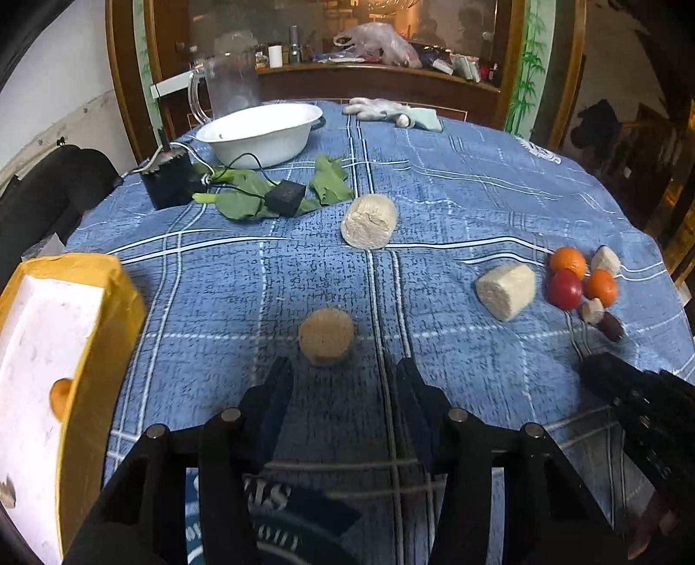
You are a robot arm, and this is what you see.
1. Hey, how wide's the rough tan round fruit at [326, 334]?
(A) 28 mm
(B) 17 mm
(A) 28 mm
2. the depth at the red fruit at [563, 291]?
(A) 323 mm
(B) 32 mm
(C) 69 mm
(D) 150 mm
(D) 150 mm
